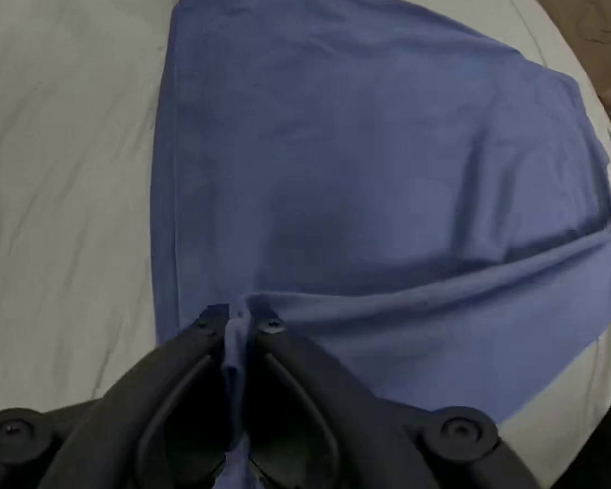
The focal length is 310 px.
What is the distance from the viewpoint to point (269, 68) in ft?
0.575

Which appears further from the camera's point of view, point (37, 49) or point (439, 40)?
point (439, 40)

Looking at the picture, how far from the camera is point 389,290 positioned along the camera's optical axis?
7.38 inches

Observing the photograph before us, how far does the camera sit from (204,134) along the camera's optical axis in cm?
15.4

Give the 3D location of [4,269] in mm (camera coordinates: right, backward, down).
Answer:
(-145, -106, 22)

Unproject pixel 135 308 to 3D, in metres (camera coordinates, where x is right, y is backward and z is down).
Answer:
(-0.076, -0.129, 0.033)

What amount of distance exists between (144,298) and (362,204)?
0.128 metres

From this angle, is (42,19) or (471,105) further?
(471,105)

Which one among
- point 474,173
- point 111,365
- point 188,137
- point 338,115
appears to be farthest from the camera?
point 474,173

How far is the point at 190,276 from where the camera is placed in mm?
143

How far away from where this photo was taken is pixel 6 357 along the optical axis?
100 mm

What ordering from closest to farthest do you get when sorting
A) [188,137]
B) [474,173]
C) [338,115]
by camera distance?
[188,137]
[338,115]
[474,173]

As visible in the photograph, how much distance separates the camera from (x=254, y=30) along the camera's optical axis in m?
0.178

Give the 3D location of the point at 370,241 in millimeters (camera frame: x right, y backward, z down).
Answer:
(38, -182, -1)

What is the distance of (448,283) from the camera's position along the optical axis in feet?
0.661

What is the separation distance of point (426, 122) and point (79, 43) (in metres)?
0.254

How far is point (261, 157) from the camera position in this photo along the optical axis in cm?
16.4

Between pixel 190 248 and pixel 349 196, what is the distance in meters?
0.093

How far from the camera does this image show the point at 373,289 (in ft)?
0.602

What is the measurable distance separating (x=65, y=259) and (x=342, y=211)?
0.488 feet

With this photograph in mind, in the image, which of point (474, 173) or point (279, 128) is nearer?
point (279, 128)

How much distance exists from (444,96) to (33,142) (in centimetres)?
30.0

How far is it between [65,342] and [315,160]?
164 millimetres
